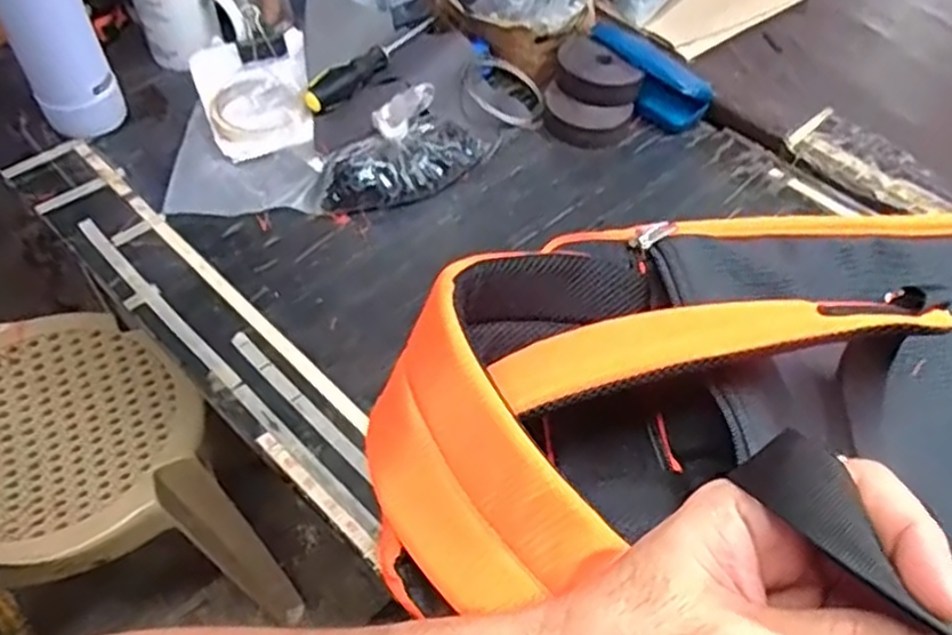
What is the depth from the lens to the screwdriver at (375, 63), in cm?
86.3
